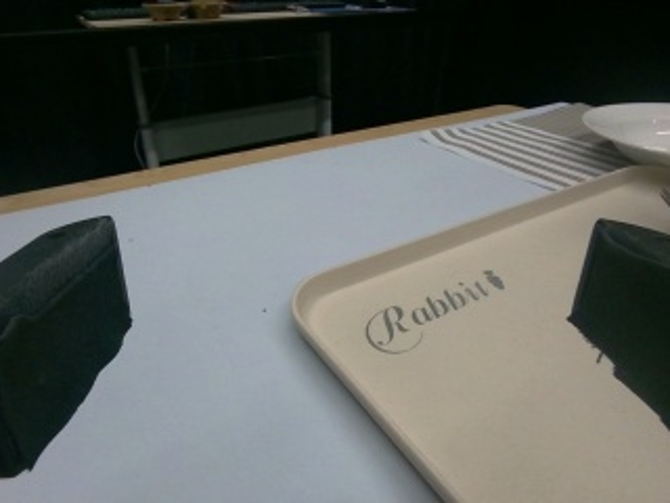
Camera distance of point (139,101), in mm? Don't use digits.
One thousand five hundred seventy-two millimetres
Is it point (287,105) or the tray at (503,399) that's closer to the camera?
The tray at (503,399)
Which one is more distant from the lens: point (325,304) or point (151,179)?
Point (151,179)
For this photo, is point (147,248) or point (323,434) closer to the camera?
Point (323,434)
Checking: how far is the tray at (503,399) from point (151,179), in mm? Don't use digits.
Four hundred seven millimetres
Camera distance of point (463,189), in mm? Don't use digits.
Four hundred nine millimetres
